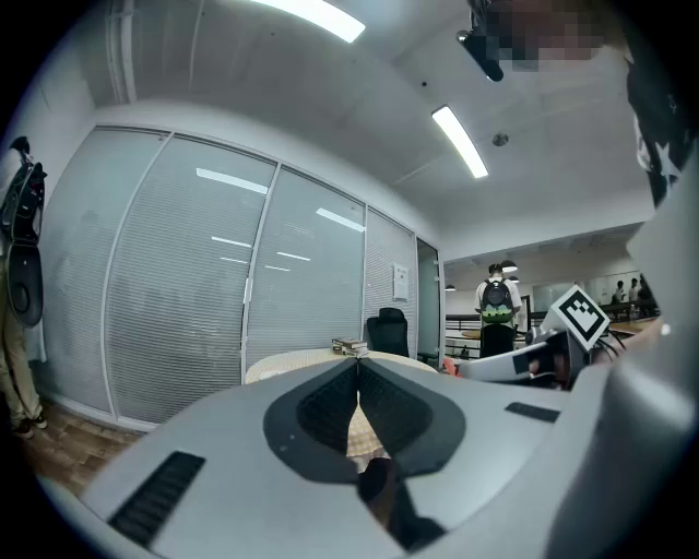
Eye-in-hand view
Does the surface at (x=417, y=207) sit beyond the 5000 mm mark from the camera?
nope
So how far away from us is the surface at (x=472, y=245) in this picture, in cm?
about 264.9 cm
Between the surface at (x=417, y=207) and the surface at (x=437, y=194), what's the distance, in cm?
about 61.2 cm
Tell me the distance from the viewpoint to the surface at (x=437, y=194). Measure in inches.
about 112.1 in
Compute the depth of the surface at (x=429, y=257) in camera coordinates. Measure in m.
about 2.981 m
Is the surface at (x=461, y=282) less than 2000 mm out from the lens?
nope
